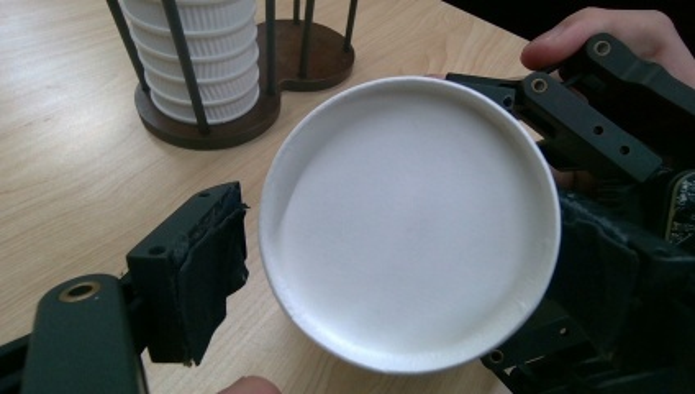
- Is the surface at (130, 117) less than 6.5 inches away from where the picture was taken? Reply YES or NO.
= NO
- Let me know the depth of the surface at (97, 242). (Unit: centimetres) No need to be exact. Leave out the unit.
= 20
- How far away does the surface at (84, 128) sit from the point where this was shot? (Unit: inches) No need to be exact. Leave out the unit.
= 10
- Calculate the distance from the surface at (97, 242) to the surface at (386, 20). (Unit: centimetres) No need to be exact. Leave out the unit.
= 37
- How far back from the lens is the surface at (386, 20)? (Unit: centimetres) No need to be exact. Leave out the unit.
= 42
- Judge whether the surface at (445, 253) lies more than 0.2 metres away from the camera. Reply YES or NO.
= NO
